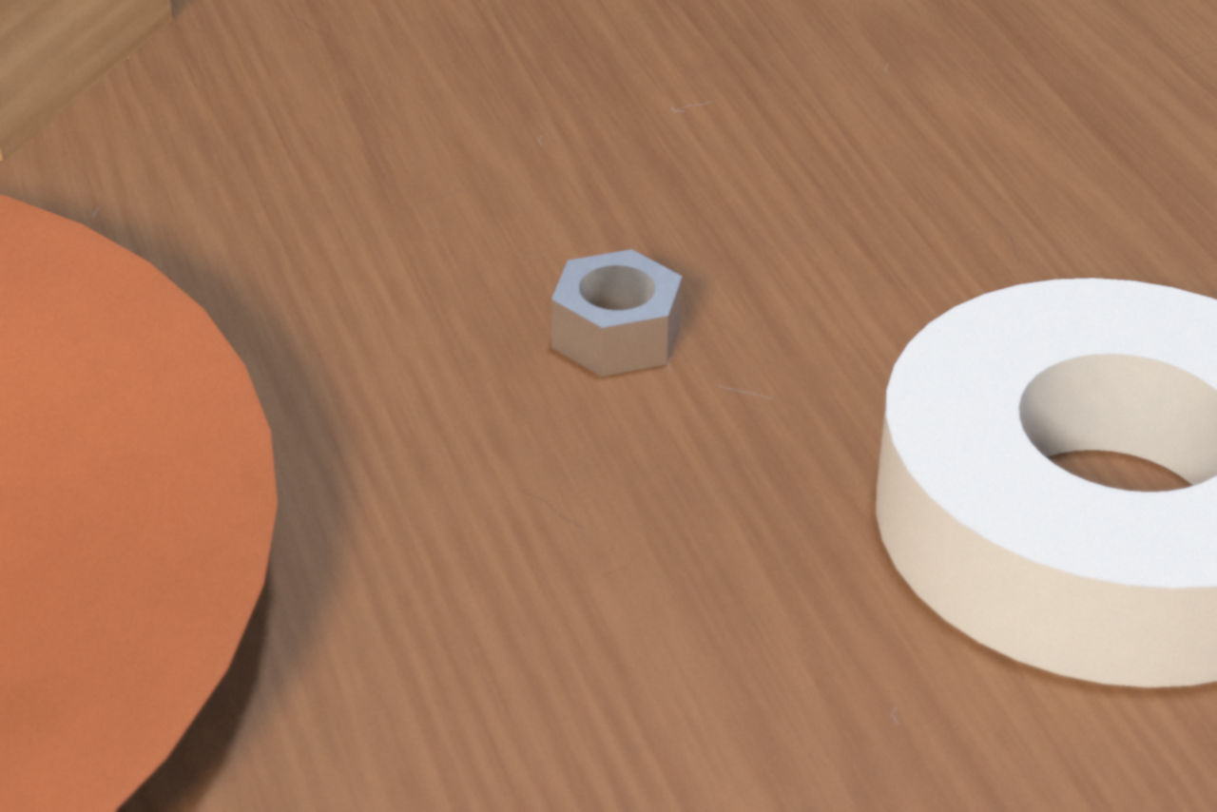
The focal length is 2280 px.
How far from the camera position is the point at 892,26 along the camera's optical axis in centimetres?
45.9

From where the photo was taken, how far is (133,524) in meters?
0.32

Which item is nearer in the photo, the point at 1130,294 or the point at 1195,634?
the point at 1195,634

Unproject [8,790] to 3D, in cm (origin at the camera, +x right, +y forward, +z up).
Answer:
(-7.5, 28.3, -4.8)

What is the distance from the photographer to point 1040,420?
0.35m

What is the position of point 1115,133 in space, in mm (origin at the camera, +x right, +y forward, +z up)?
(95, 428, 51)

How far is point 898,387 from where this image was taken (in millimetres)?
337

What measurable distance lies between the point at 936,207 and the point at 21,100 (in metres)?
0.17

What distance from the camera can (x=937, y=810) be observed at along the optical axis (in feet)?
0.98

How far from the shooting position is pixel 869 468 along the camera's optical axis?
352mm

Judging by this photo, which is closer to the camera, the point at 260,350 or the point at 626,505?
the point at 626,505

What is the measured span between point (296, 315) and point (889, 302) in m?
0.10

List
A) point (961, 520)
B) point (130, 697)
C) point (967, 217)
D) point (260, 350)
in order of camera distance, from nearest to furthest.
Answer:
point (130, 697)
point (961, 520)
point (260, 350)
point (967, 217)

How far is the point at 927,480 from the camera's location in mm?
321

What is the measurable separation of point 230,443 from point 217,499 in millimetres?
12

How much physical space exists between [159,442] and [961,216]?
15.2 cm

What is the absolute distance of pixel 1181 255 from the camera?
39.7 centimetres
